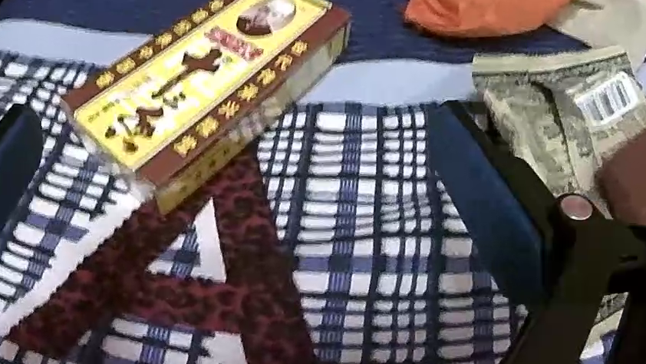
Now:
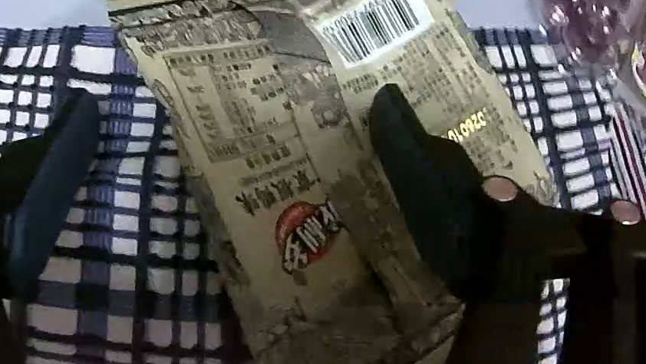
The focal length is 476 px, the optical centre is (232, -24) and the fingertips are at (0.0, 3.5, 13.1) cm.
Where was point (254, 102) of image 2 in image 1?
[544, 139]
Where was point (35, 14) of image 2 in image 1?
[395, 96]
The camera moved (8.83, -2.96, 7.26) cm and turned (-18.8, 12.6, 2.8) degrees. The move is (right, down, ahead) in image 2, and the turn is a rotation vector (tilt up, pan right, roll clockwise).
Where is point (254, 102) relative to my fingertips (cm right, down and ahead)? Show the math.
In image 1: (544, 139)
Lens distortion: too large to triangulate
Depth ≈ 11.1 cm
Right of the camera = (x - centre x) * depth / focal length = (254 - 232) * 11.1 / 476 = 0.5 cm
Down from the camera = (y - centre y) * depth / focal length = (102 - (-24)) * 11.1 / 476 = 2.9 cm
From the fingertips = (right, down, depth) - fingertips = (0.5, 2.9, 11.1) - (0.0, 3.5, 13.1) = (0.5, -0.6, -2.0) cm
Between the fingers? yes
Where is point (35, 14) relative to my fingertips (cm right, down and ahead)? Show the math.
In image 1: (395, 96)
Lens distortion: too large to triangulate
Depth ≈ 13.9 cm
Right of the camera ≈ -6.1 cm
Down from the camera ≈ 1.2 cm
From the fingertips = (right, down, depth) - fingertips = (-6.1, 1.2, 13.9) - (0.0, 3.5, 13.1) = (-6.1, -2.3, 0.8) cm
Between the fingers? no
